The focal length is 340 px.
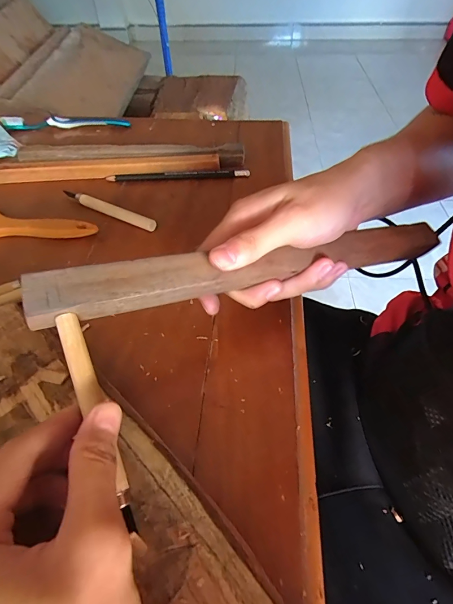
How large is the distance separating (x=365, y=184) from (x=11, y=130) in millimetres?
549

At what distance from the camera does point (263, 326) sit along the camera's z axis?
28.4cm

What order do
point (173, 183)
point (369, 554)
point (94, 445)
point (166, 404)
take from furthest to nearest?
1. point (173, 183)
2. point (369, 554)
3. point (166, 404)
4. point (94, 445)

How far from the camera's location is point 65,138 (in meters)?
0.535

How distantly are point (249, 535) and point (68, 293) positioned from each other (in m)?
0.172

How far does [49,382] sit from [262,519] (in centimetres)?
15.2

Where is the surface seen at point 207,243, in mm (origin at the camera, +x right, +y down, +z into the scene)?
(-14, -43, 247)

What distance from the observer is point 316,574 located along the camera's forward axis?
0.185m

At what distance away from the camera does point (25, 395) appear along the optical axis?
207 mm

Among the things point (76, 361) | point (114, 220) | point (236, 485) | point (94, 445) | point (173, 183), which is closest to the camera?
point (94, 445)

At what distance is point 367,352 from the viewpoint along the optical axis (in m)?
0.359

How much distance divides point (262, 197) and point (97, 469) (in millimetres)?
188

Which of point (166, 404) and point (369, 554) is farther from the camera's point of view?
point (369, 554)

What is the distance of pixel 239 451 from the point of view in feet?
0.724

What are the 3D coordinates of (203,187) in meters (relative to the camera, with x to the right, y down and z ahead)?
(-0.029, -0.139, 0.413)

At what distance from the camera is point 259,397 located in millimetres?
245

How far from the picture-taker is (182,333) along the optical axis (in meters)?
0.280

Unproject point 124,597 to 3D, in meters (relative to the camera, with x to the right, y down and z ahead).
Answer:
(-0.033, 0.095, 0.109)

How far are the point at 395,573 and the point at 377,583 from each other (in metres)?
0.016

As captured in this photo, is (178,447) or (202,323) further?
(202,323)

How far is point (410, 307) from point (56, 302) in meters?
0.348

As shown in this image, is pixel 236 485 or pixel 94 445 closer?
pixel 94 445

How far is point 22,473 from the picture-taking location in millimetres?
136
